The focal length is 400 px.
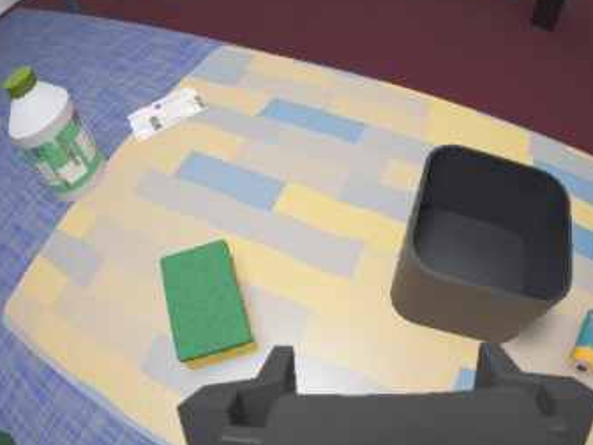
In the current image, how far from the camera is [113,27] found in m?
0.592

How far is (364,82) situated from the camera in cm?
44.9

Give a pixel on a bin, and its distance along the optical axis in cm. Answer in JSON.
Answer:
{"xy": [486, 244], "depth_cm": 31.9}

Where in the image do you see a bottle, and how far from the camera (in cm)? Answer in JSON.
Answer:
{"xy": [53, 136], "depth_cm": 31.8}

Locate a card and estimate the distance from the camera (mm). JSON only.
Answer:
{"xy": [166, 112], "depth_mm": 443}

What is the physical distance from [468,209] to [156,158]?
311 millimetres

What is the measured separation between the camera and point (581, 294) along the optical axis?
0.942ft

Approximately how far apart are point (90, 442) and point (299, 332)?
192mm

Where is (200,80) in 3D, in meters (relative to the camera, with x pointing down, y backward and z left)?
(-0.174, -0.472, 0.122)

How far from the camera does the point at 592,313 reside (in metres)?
0.258

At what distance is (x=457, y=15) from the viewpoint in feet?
7.048

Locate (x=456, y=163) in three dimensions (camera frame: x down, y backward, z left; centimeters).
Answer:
(-4.6, -29.0, -12.1)

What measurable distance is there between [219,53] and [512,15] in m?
2.548

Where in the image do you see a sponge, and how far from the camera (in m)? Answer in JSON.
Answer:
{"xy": [207, 306], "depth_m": 0.281}

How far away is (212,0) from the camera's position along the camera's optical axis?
7.789 feet

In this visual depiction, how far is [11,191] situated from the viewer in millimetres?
405

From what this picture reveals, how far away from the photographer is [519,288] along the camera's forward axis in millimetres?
294

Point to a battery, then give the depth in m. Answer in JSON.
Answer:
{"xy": [590, 343], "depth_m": 0.240}
